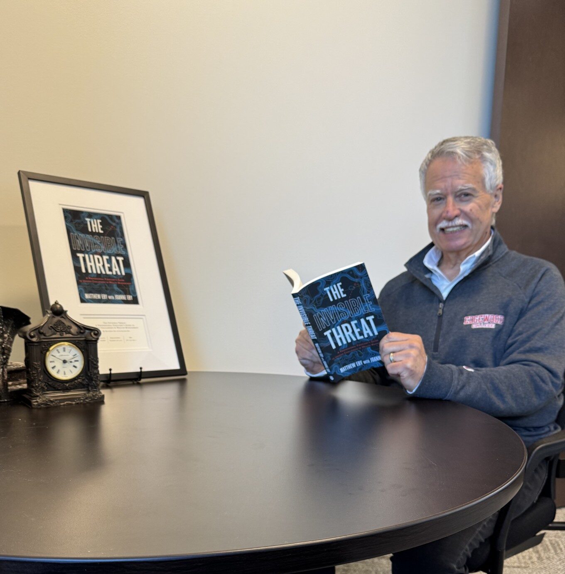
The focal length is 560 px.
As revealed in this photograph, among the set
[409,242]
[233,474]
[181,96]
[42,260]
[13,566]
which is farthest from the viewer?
[409,242]

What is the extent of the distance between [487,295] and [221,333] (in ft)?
2.98

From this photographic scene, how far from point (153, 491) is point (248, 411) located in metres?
0.48

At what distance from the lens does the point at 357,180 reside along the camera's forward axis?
2.23 m

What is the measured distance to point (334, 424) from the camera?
105 cm

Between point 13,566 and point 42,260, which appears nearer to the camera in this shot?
point 13,566

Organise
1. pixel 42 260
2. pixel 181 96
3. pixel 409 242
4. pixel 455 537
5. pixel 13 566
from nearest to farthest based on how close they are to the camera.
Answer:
1. pixel 13 566
2. pixel 455 537
3. pixel 42 260
4. pixel 181 96
5. pixel 409 242

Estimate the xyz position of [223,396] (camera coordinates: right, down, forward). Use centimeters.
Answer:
(-14, 26, 133)

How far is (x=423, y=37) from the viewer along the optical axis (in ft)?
7.72

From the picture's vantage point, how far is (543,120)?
97.5 inches

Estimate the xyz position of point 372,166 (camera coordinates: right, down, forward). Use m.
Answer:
(0.37, -0.49, 2.27)

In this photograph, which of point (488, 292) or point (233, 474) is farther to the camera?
point (488, 292)

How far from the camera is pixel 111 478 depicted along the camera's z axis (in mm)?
720

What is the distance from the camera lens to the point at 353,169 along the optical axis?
2225 millimetres

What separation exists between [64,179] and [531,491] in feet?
4.88

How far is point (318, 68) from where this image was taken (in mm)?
2123

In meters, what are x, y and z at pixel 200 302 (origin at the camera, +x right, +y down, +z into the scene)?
(-0.29, 0.06, 1.96)

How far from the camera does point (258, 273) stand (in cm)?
205

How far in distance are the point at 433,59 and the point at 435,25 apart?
0.47 feet

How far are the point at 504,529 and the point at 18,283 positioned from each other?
143cm

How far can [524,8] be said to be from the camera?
239 centimetres

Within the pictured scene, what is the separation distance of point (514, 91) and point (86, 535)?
96.8 inches
